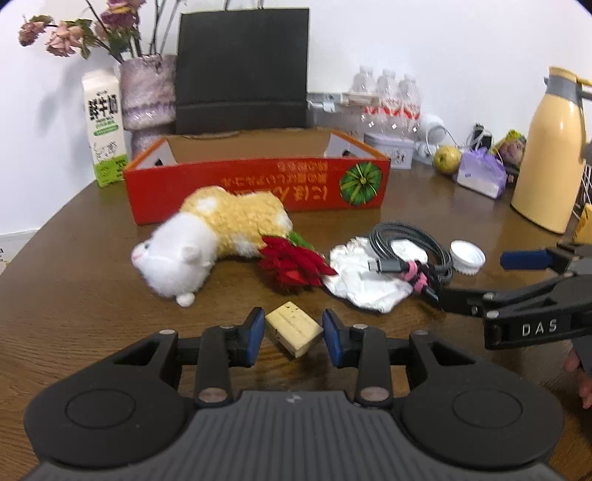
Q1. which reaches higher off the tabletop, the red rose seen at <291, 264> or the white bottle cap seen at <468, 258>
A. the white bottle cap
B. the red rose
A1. B. the red rose

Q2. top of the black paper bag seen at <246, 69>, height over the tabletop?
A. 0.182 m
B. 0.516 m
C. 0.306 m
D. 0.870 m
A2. C. 0.306 m

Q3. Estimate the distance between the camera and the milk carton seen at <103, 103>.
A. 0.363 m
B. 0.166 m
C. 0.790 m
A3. A. 0.363 m

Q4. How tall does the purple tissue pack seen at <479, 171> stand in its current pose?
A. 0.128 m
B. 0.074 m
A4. B. 0.074 m

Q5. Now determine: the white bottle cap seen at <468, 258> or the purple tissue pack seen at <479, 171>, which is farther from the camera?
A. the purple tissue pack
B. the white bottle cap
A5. A. the purple tissue pack

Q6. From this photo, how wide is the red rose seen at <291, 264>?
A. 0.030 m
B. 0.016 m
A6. A. 0.030 m

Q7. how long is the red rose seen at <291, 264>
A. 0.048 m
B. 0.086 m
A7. A. 0.048 m

